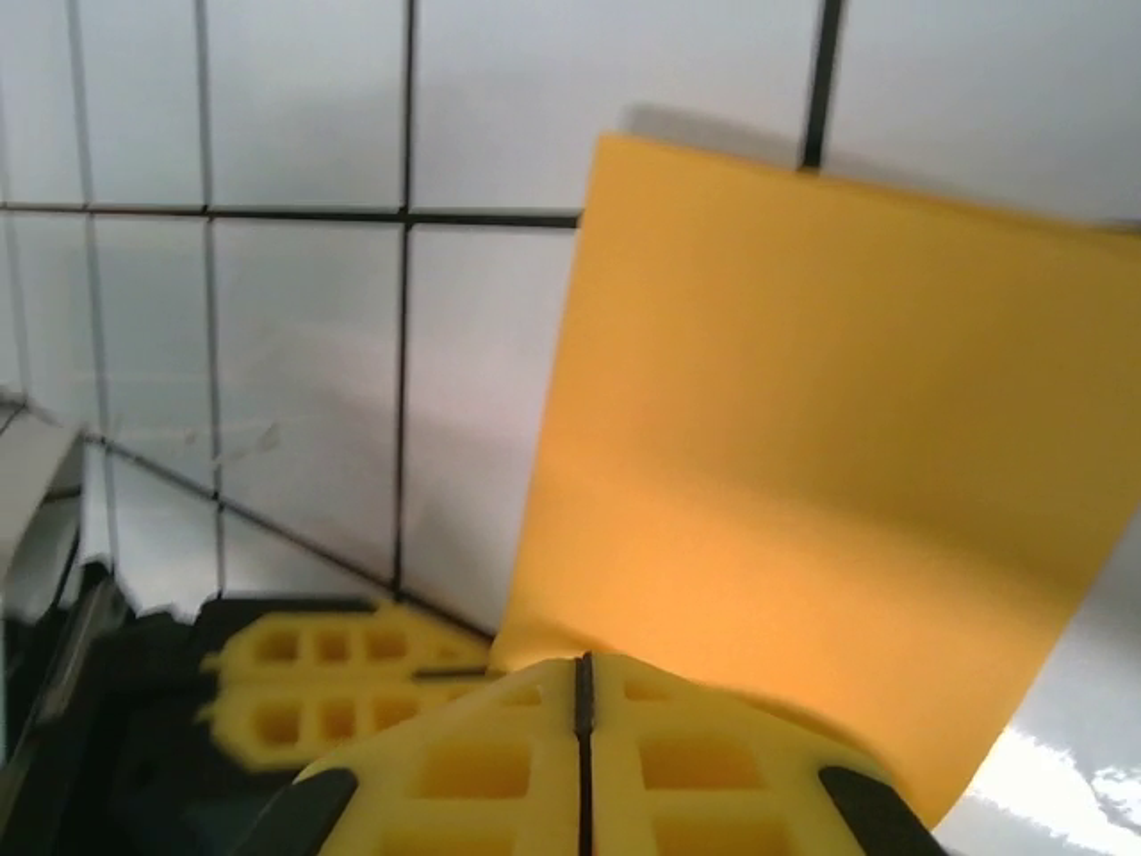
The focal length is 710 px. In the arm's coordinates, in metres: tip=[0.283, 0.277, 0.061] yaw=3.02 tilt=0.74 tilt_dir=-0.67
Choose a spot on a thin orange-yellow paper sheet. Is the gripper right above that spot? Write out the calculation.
Thin orange-yellow paper sheet: pixel (838, 480)
Spot straight below the gripper: (745, 595)
Offset right in the picture ≈ 0.017 m
Offset up in the picture ≈ 0.023 m
Picture right, in the arm's axes = (cos(yaw), sin(yaw)) = (cos(3.02), sin(3.02)) = (-0.993, 0.121)
Picture up, in the arm's axes = (-sin(yaw), cos(yaw)) = (-0.121, -0.993)
Move = offset right × picture right + offset up × picture up = 0.017 × (-0.993, 0.121) + 0.023 × (-0.121, -0.993) = (-0.020, -0.021) m
New position = tip + move = (0.283, 0.277) + (-0.020, -0.021) = (0.263, 0.256) m
Length of the move = √((-0.020)² + (-0.021)²) = 0.029 m
Lined up (within 0.02 m)? 0.029 ≥ 0.02, so no
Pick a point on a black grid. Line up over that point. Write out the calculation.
Black grid: pixel (476, 218)
Spot straight below the gripper: (745, 595)
Offset right in the picture ≈ -0.063 m
Offset up in the picture ≈ 0.077 m
Picture right, in the arm's axes = (cos(yaw), sin(yaw)) = (cos(3.02), sin(3.02)) = (-0.993, 0.121)
Picture up, in the arm's axes = (-sin(yaw), cos(yaw)) = (-0.121, -0.993)
Move = offset right × picture right + offset up × picture up = -0.063 × (-0.993, 0.121) + 0.077 × (-0.121, -0.993) = (0.053, -0.084) m
New position = tip + move = (0.283, 0.277) + (0.053, -0.084) = (0.336, 0.193) m
Length of the move = √(0.053² + (-0.084)²) = 0.099 m
Lined up to begin with (within 0.02 m)? 0.099 ≥ 0.02, so no
